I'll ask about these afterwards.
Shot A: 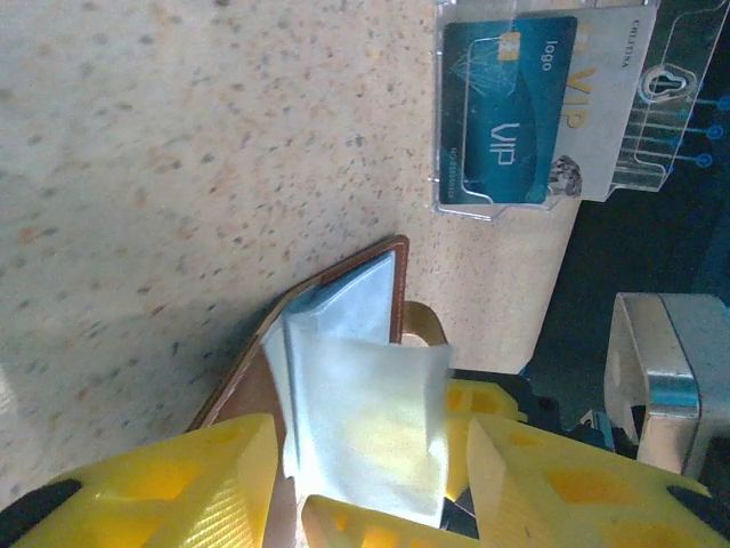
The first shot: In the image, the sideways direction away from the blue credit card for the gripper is left.
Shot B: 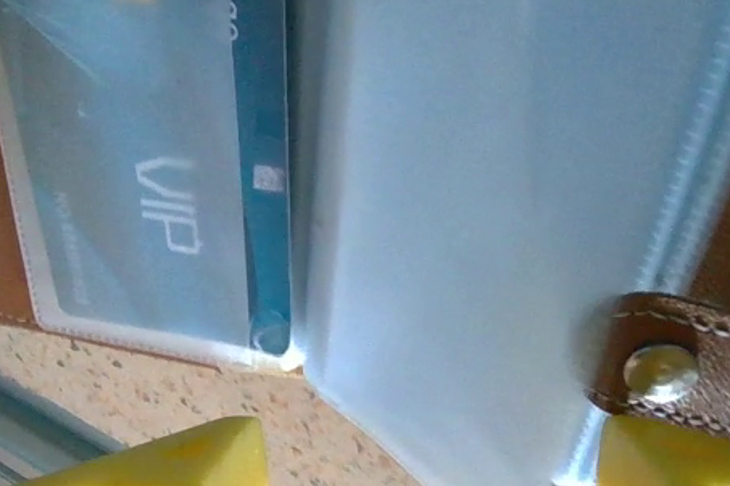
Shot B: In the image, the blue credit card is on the left.
